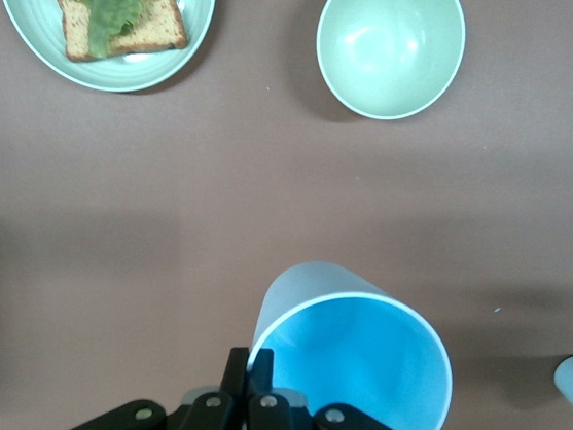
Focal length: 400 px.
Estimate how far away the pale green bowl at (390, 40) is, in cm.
36.4
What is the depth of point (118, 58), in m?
0.397
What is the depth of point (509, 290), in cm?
48.6
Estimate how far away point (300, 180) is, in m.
0.442
